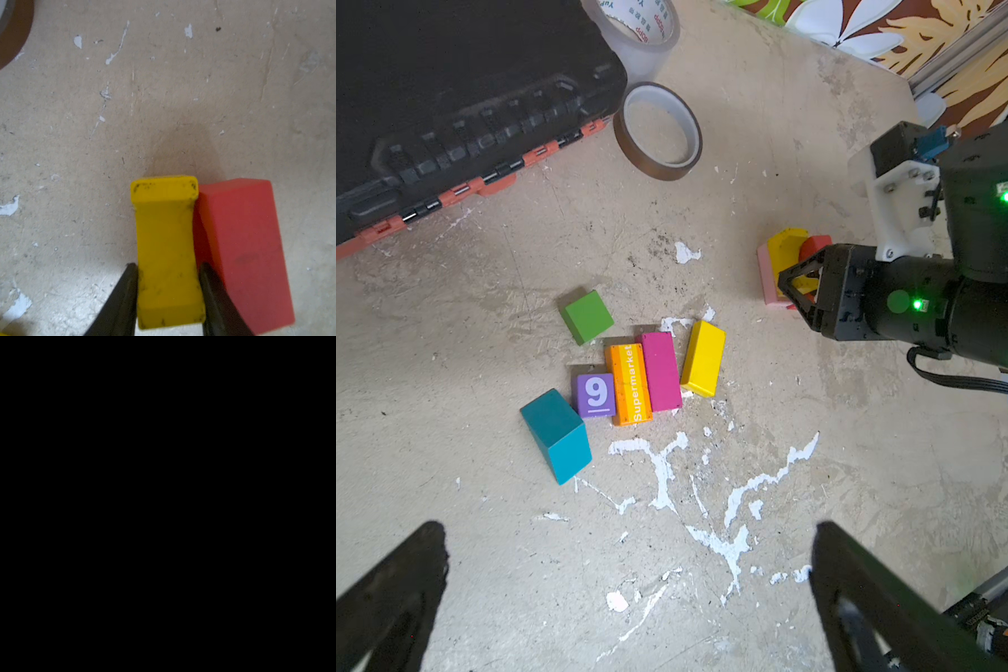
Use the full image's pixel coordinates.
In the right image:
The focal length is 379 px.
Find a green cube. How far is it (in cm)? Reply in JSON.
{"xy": [588, 317], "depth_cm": 29.2}
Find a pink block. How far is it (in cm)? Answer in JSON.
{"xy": [767, 279], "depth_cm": 39.2}
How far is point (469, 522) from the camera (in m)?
0.242
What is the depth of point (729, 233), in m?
0.396
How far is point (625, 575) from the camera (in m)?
0.275
